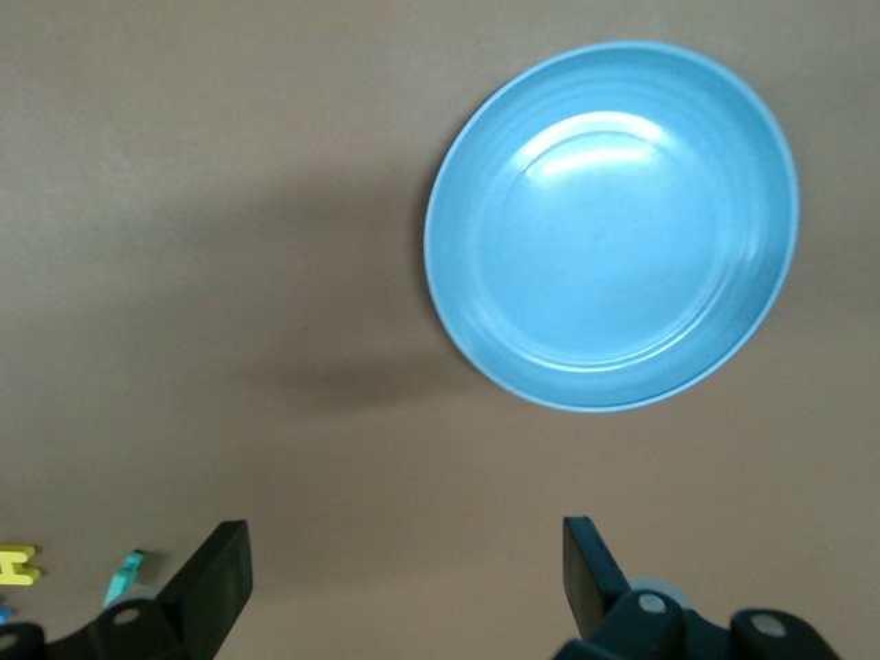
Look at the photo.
- Shift needed to aim at the blue plate @ 612,226, excluding any forward motion?
- 108 millimeters right; 103 millimeters up
- Compute the distance along the gripper's forward axis from the finger tips to the blue plate @ 612,226.
- around 148 millimeters
